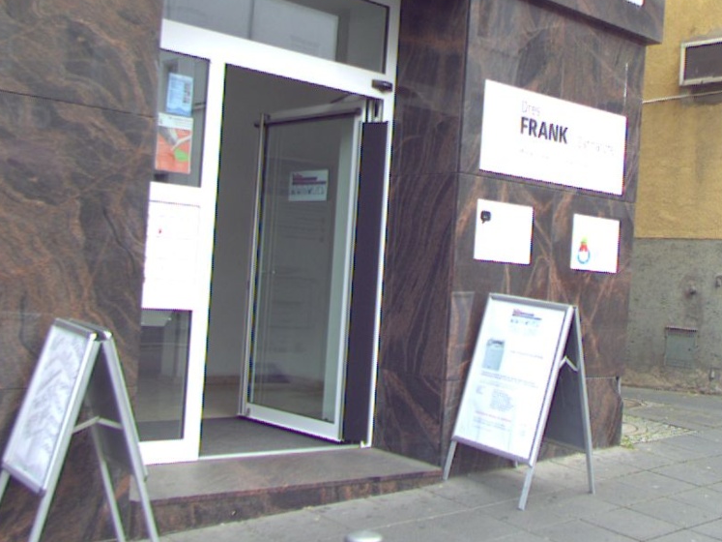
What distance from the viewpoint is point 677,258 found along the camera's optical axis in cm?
1000

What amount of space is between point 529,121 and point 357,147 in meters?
1.12

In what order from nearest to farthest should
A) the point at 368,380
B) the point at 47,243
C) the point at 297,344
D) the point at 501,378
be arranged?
the point at 47,243, the point at 501,378, the point at 368,380, the point at 297,344

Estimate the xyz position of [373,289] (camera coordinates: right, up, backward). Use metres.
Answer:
(0.08, -0.12, -6.20)

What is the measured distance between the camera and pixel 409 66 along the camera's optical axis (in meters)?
6.20

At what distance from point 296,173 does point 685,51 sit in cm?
421

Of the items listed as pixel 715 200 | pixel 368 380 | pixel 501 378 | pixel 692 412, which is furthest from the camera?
pixel 715 200

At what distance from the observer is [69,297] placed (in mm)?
4224

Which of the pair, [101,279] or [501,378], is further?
[501,378]

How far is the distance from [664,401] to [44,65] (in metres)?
6.26

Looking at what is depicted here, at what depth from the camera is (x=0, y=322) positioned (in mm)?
4047

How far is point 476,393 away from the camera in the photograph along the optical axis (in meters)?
5.73

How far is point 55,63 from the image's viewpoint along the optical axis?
4.14m

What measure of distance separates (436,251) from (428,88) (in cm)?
100

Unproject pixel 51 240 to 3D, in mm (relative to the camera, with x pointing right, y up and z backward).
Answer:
(-1340, 126, -4185)

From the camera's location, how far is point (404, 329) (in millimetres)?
6061

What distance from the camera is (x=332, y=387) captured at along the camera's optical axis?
259 inches

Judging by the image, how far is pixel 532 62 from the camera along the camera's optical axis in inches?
239

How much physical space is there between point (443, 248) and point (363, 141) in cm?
92

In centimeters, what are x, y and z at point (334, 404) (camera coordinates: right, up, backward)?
(-17, -85, -644)

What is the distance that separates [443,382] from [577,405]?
1.17 meters

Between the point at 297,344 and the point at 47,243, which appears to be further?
the point at 297,344

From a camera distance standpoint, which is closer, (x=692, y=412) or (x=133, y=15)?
(x=133, y=15)
